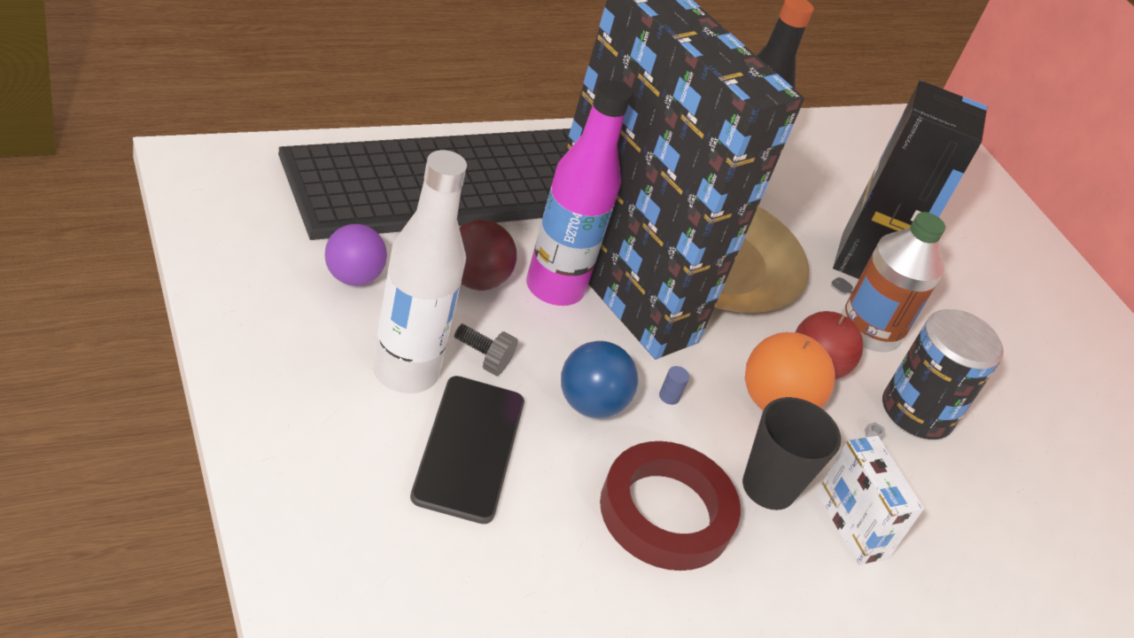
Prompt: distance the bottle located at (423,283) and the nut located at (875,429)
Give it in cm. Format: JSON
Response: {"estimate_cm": 46.5}

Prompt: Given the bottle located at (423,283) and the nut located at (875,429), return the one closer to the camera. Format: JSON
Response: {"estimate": "bottle"}

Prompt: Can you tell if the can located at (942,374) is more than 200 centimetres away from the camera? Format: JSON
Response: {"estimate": false}

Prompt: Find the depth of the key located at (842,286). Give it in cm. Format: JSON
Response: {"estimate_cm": 130.0}

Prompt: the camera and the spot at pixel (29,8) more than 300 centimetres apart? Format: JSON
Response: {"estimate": false}

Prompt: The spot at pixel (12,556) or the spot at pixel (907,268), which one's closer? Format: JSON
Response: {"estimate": "spot at pixel (907,268)"}

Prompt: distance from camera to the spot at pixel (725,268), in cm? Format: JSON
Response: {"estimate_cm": 111.6}

